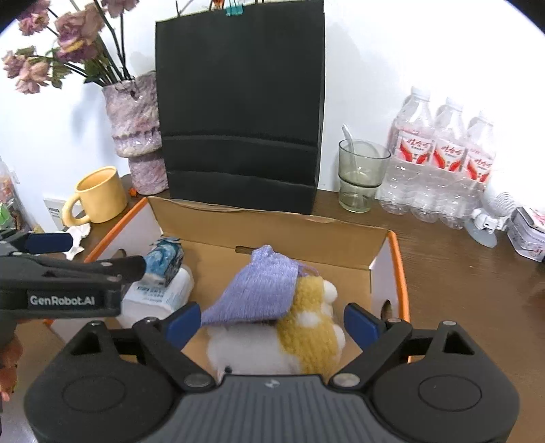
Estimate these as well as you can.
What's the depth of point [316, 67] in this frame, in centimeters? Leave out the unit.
24.7
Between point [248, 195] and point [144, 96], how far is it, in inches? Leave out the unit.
10.2
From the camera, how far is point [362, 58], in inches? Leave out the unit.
12.1
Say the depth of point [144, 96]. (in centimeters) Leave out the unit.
34.1
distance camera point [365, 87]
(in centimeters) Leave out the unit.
34.0
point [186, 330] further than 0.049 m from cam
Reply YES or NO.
YES
